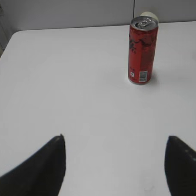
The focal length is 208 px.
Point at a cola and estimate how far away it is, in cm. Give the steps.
Position in the image: (142, 50)
Endpoints: (128, 46), (155, 49)
Apparent size = sqrt((155 - 128)^2 + (49 - 46)^2) = 27 px
Real size: about 5.6 cm
Depth = focal length * real size / apparent size = 208 * 5.6 / 27 = 43.1 cm
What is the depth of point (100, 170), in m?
0.36
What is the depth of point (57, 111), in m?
0.45
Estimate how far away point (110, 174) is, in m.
0.35
